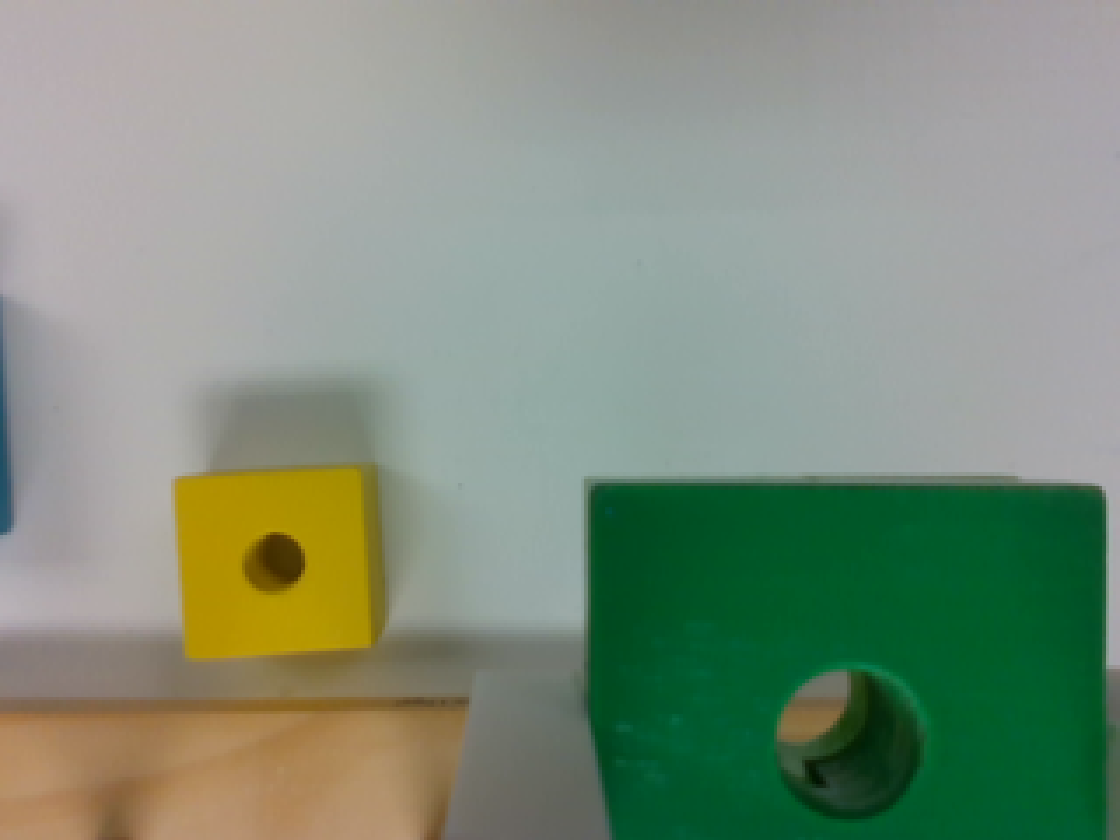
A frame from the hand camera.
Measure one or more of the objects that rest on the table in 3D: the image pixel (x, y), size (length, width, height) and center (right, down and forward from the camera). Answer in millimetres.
- yellow block: [271, 561]; [52, 50, 29]; [-77, 38, 308] mm

